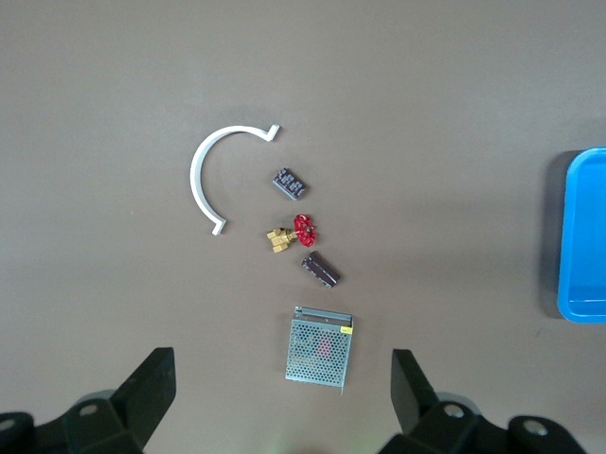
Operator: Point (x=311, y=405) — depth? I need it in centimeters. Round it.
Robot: approximately 66 centimetres
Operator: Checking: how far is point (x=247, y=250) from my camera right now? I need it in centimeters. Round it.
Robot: approximately 62 centimetres
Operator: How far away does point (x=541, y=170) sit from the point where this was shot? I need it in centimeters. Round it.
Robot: approximately 55 centimetres
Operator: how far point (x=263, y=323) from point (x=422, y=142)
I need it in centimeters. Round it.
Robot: approximately 40 centimetres
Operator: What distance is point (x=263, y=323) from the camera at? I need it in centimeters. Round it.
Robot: approximately 64 centimetres
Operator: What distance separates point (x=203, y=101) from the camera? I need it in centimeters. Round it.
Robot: approximately 57 centimetres
